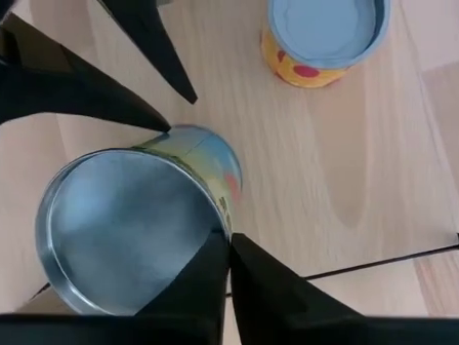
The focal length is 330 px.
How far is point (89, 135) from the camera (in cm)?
26.2
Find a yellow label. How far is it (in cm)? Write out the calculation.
Pixel: (299, 73)
Edge pixels: (261, 45), (330, 83)
Span in the image = √((330 - 261)² + (83 - 45)²) = 79 px
Physical span ≈ 4.8 cm
Depth = focal length · physical span / span in the image = 330 · 4.8 / 79 = 20.1 cm
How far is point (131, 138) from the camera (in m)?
0.256
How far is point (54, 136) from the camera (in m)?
0.263
